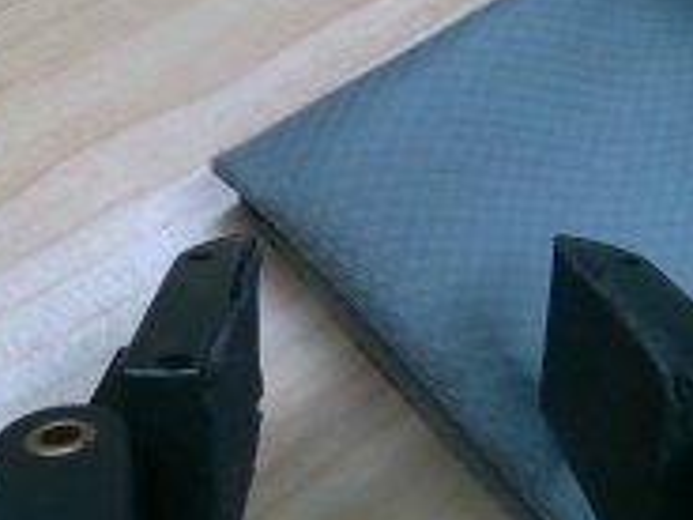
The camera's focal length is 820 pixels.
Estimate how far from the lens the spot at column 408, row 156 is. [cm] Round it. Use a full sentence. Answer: The depth of the spot at column 408, row 156 is 12 centimeters.
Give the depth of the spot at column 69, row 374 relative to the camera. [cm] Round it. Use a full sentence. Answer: The spot at column 69, row 374 lies at roughly 12 centimeters from the camera.
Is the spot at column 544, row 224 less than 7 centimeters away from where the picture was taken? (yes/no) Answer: No.
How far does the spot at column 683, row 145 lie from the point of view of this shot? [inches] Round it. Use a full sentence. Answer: From the viewpoint of this photo, the spot at column 683, row 145 is 6 inches away.
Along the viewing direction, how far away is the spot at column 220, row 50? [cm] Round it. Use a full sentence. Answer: In camera coordinates, the spot at column 220, row 50 has a depth of 15 centimeters.
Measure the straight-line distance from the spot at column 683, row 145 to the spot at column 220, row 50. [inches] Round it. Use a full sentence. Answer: Taking depth into account, the spot at column 683, row 145 and the spot at column 220, row 50 are 3 inches apart.
